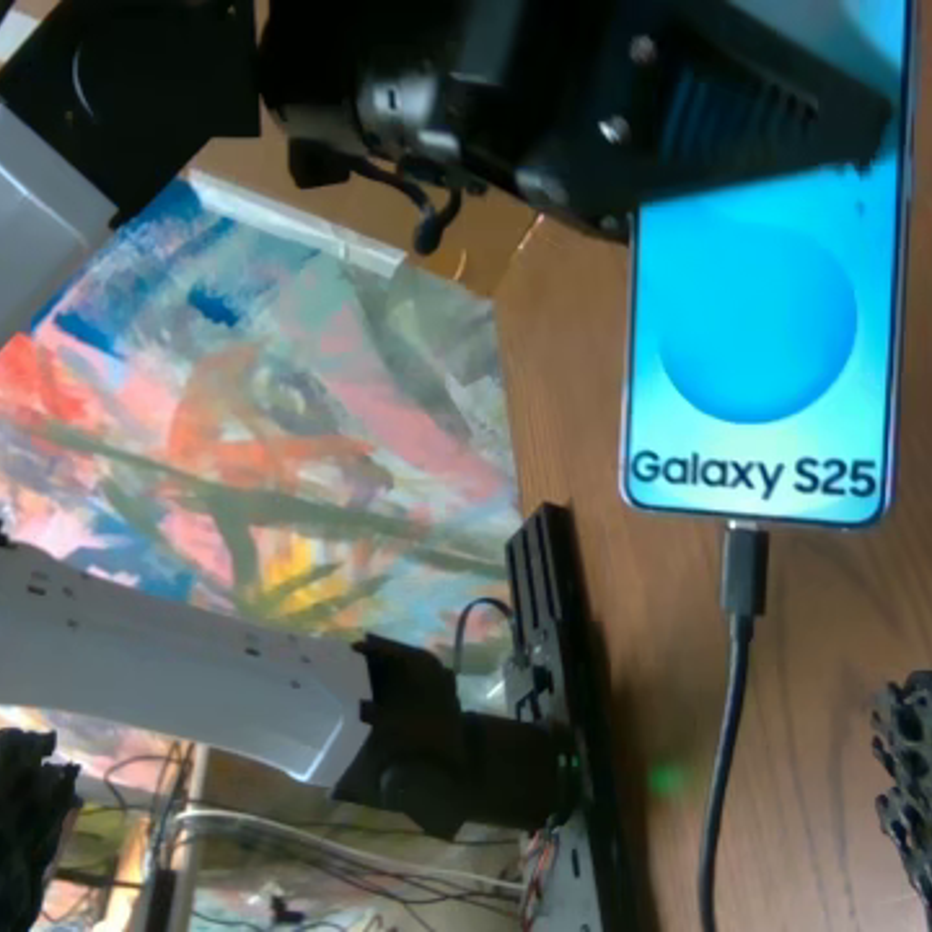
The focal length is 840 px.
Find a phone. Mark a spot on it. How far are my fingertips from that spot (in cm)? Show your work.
Where the fingertips would meet: at (435, 770), depth ~ 9.5 cm
Phone: at (770, 257), depth ~ 20.8 cm
Forward = object depth - fingertip depth = 20.8 - 9.5 = 11.3 cm
Right of the fingertips ~ 8.3 cm
Down from the fingertips ~ -8.6 cm
Total distance = sqrt(forward**2 + right**2 + down**2) = sqrt(11.3**2 + 8.3**2 + (-8.6)**2) = 16.4 cm
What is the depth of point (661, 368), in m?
0.224
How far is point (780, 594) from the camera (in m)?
0.421
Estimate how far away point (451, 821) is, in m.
0.459
